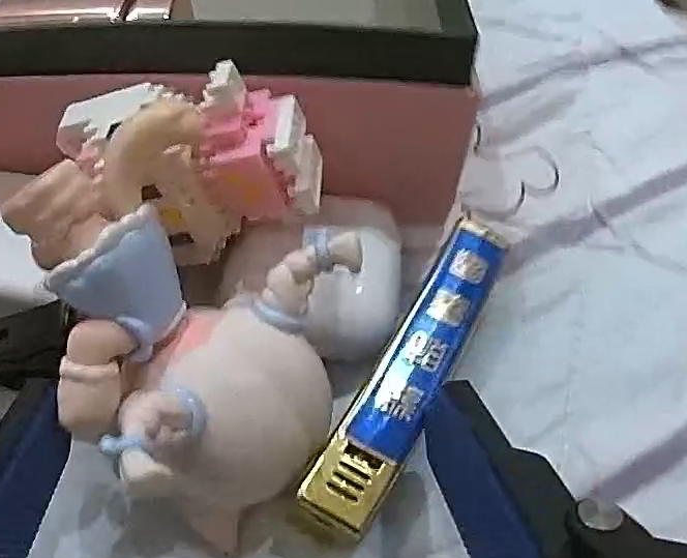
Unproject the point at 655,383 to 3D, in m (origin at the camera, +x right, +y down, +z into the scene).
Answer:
(0.081, 0.027, 0.149)

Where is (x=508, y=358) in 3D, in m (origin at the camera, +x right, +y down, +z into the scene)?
(0.040, 0.020, 0.152)

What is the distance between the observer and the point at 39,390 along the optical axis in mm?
101

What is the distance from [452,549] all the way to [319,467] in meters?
0.036

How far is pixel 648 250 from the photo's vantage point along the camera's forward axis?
172 millimetres

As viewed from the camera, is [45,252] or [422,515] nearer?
[45,252]

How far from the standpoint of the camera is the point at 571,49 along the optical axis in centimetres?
22.3

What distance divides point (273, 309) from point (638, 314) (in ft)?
0.337

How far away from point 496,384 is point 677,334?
0.057m

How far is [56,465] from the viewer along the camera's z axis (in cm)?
10.1

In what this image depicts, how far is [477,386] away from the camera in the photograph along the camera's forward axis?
0.482 ft

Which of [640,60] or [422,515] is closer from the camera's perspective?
[422,515]

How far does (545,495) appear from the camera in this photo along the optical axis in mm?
86

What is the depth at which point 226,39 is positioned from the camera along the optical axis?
0.127m

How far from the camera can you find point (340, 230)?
151mm

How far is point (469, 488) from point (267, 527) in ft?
0.155

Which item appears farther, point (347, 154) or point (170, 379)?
point (347, 154)
